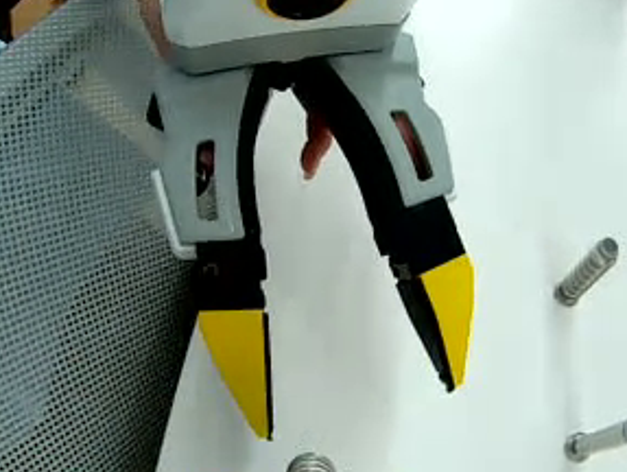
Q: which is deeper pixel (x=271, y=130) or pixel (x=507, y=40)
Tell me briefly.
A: pixel (x=507, y=40)
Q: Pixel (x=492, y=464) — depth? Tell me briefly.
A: 8.0 inches, roughly.
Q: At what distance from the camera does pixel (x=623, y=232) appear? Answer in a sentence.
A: I'd say 10.8 inches.
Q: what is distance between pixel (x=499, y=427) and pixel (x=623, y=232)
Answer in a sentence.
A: My estimate is 6.7 inches.
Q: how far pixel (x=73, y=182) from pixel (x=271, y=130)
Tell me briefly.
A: Best guess: 5.9 inches.
